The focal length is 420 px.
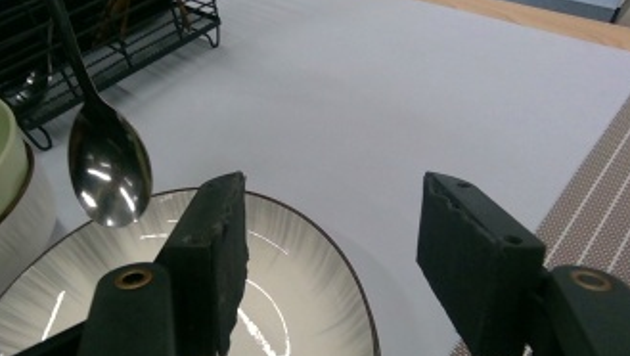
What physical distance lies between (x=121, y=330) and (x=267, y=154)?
252mm

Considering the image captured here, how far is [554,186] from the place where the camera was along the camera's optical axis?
0.851ft

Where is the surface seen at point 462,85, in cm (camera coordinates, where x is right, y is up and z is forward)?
(11.8, 7.4, 33.8)

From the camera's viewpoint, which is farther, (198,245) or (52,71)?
(52,71)

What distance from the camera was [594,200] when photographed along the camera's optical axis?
250mm

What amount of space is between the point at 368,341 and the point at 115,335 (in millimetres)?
129

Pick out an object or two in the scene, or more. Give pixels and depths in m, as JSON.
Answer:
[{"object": "plate", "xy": [37, 305], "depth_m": 0.199}, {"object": "spoon", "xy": [110, 169], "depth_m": 0.154}]

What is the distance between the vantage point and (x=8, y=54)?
302 mm

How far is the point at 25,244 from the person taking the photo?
0.213 m

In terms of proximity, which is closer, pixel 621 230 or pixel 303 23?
pixel 621 230

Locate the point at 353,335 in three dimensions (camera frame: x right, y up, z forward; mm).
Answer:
(16, -67, 177)

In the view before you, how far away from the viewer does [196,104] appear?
1.165 feet

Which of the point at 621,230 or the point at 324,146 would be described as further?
the point at 324,146

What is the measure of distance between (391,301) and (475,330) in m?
0.146

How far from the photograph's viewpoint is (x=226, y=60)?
400mm

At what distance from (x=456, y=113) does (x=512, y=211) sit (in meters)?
0.094

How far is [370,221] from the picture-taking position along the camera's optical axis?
0.833 ft

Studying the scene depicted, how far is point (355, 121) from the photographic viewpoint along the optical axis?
0.320 meters
